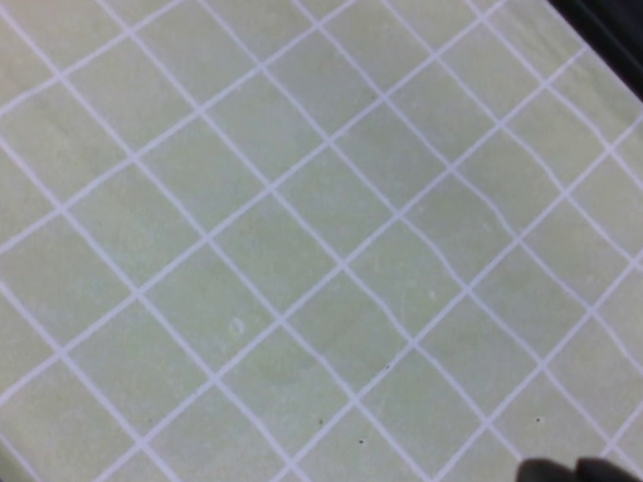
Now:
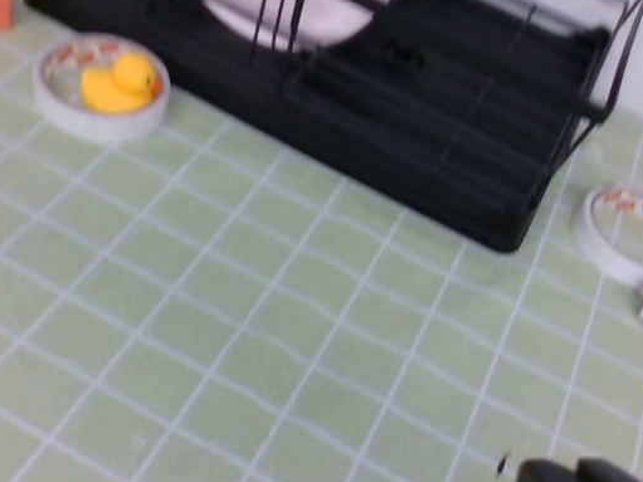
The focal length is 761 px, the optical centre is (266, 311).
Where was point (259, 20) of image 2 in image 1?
out of view
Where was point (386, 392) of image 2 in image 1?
[546, 350]
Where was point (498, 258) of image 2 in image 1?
out of view
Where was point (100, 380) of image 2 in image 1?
[212, 236]
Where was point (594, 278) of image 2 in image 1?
out of view
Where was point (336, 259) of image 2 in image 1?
[541, 157]
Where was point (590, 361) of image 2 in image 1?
out of view
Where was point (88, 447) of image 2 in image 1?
[179, 317]
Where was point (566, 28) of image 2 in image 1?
out of view
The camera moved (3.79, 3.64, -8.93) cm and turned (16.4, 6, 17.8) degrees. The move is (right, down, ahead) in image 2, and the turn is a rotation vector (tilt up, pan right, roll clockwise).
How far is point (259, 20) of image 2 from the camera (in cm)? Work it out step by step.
In image 1: out of view, so can't triangulate
Depth by eye: about 56.0 cm
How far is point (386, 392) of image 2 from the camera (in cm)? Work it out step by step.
In image 1: (546, 350)
Lens distortion: small
With the camera's turn undone = (546, 350) rotated by (-16.4, -6, -17.8) degrees = (501, 491)
Parallax in x = 501 - 386 = 115 px
Pixels from centre = 501 - 266 = 235 px
Depth = (focal length * move right - pixels from centre * move ahead) / parallax = (761 * 3.79 - 235 * (-8.93)) / 115 = (2884.19 - (-2098.55)) / 115 = 4982.74 / 115 = 43.3 cm
